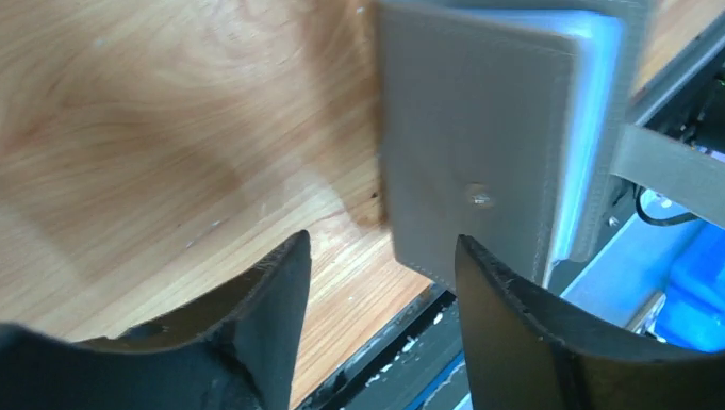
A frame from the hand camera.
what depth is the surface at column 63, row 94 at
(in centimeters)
10.9 centimeters
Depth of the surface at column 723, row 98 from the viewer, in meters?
0.349 meters
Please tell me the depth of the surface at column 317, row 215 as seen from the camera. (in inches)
6.9 inches
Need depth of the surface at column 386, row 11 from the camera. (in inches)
5.7 inches
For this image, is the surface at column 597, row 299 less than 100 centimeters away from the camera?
Yes
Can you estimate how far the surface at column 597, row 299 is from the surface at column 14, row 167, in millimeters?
502 millimeters
